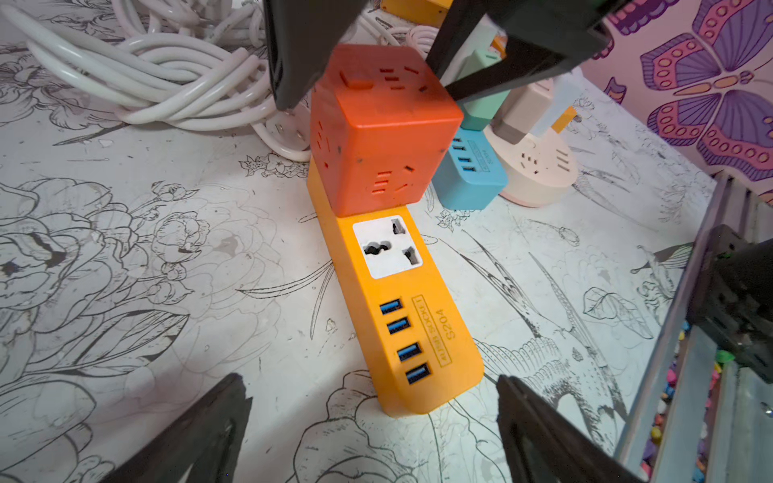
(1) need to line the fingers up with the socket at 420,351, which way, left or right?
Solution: Right, as far as I can tell.
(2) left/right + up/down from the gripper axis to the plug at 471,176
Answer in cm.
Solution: Go 7.4 centimeters to the right and 3.3 centimeters up.
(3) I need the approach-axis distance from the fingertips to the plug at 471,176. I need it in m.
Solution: 0.140 meters.
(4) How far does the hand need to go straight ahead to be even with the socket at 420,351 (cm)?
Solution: Something like 3.3 centimeters.
